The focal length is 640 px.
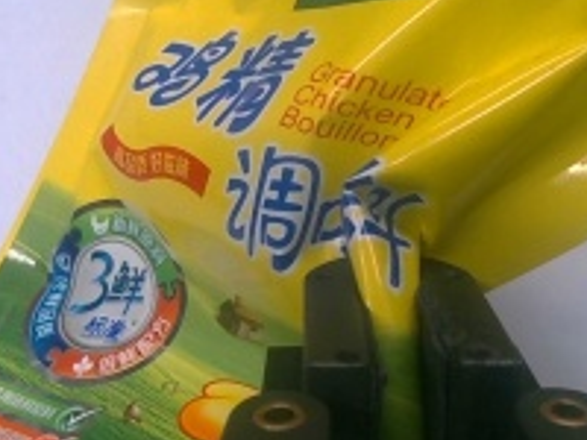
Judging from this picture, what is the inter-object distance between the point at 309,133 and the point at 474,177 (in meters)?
0.03

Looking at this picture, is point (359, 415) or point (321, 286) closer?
point (359, 415)

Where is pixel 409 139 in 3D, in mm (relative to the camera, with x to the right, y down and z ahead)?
(18, -12, 98)

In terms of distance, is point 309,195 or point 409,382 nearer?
point 409,382

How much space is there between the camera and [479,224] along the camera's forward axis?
0.11m

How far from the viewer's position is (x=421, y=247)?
0.346 ft

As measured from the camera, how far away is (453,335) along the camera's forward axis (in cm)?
8.0

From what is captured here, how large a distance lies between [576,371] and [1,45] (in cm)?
21.7

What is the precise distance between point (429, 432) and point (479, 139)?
43 millimetres

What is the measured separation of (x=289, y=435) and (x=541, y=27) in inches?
2.70

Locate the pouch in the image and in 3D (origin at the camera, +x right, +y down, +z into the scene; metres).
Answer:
(294, 133), at (0.000, -0.015, 0.112)

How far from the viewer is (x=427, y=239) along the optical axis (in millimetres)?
108

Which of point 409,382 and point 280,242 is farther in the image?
point 280,242

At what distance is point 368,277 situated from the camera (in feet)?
0.30

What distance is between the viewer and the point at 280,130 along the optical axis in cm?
11.6

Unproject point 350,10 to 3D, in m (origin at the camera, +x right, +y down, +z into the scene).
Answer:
(0.011, -0.038, 0.118)

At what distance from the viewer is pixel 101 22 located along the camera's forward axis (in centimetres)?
23.8

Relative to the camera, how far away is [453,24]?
9.8 centimetres
